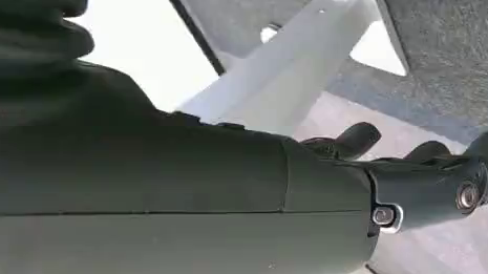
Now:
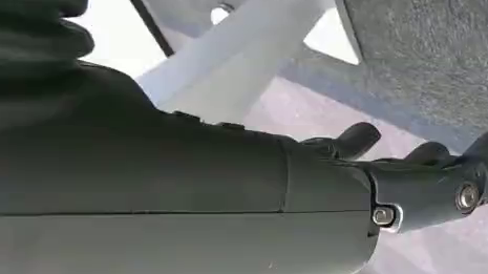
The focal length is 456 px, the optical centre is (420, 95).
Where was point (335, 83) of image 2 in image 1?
[383, 96]
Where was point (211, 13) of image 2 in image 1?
[261, 33]
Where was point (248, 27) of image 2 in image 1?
[292, 43]
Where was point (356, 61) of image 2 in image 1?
[403, 72]
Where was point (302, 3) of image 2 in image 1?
[347, 16]
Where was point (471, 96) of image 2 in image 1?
out of view
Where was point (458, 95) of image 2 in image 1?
out of view
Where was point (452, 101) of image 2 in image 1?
out of view
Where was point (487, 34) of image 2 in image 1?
out of view
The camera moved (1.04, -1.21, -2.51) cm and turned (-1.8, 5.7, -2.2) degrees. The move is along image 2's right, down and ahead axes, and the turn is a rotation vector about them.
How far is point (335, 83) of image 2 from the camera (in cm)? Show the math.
Same point in image 1: (383, 96)
Lens distortion: small
Corrected for the turn = (383, 96) rotated by (1.8, -5.7, 2.2) degrees = (337, 79)
Parallax in y = 79 - 83 = -4 px, too small to triangulate
Depth ≈ 142.8 cm
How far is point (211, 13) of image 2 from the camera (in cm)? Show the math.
Same point in image 1: (261, 33)
Lens distortion: small
Corrected for the turn = (261, 33) rotated by (1.8, -5.7, 2.2) degrees = (210, 8)
Parallax in y = 8 - 13 = -5 px, too small to triangulate
Depth ≈ 174.1 cm
